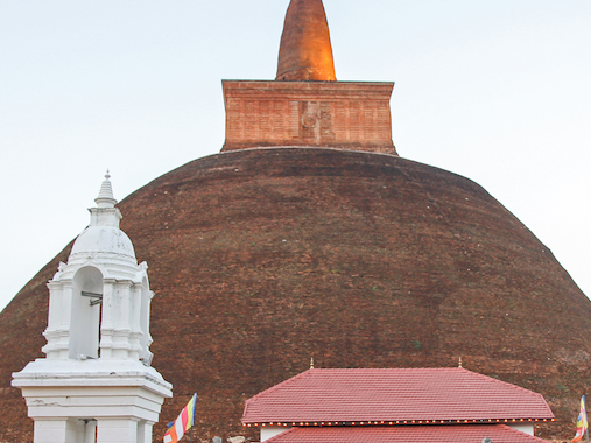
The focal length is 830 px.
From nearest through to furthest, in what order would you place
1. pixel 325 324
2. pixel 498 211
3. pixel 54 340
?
1. pixel 54 340
2. pixel 325 324
3. pixel 498 211

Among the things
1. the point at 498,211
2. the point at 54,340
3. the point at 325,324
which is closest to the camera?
the point at 54,340

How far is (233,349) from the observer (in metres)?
29.7

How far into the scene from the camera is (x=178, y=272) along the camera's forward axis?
107 ft

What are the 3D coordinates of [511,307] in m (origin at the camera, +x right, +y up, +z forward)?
(8.50, -3.37, 32.37)

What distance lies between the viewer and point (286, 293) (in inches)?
1233

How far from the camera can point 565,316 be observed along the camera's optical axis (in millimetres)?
33338

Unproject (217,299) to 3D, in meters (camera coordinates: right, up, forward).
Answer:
(-2.93, -2.93, 31.31)

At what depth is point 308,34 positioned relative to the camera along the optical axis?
44724mm

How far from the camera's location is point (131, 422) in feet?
44.8

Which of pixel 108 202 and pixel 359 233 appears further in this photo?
pixel 359 233

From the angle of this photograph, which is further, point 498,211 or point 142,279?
point 498,211

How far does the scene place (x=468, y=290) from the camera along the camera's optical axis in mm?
32321

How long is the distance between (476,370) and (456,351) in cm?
101

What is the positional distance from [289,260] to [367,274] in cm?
308

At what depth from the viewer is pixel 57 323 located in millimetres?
14480

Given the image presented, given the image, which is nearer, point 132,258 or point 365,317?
point 132,258

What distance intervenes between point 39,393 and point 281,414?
1133cm

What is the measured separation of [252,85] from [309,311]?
1517 cm

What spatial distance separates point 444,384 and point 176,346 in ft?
33.2

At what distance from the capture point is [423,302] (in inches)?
1240

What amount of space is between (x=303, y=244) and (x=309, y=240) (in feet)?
1.03

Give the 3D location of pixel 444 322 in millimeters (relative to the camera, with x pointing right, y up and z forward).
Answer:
(5615, -3789, 30936)
